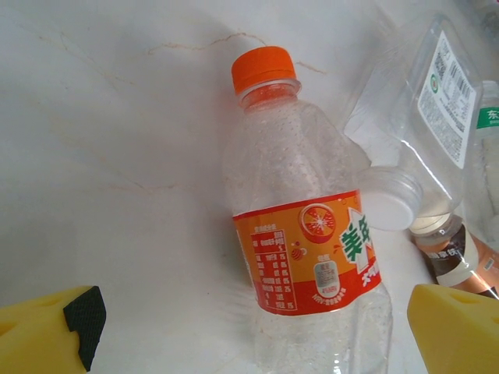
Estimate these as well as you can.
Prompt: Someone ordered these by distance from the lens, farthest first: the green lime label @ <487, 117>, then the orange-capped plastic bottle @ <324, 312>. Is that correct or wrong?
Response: Correct

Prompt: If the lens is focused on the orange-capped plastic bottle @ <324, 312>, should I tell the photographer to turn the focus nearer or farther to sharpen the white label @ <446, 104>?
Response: Farther

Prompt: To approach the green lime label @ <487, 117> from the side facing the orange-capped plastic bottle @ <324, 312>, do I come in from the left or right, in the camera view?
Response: Left

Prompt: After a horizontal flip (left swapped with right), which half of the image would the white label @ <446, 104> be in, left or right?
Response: Left

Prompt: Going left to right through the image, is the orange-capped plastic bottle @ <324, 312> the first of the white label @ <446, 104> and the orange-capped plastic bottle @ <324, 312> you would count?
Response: Yes

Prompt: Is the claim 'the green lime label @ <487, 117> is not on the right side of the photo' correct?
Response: No

